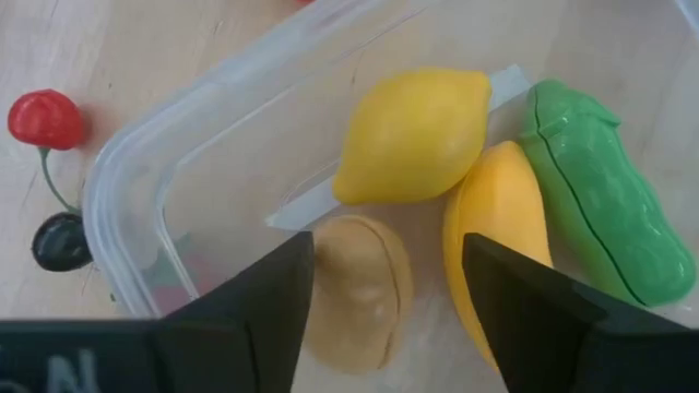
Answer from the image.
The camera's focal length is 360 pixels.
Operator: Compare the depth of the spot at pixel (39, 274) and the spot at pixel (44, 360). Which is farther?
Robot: spot at pixel (39, 274)
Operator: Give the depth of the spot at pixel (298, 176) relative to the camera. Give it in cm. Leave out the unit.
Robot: 15.5
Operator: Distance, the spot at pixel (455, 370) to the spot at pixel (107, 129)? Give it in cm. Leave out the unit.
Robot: 18.8
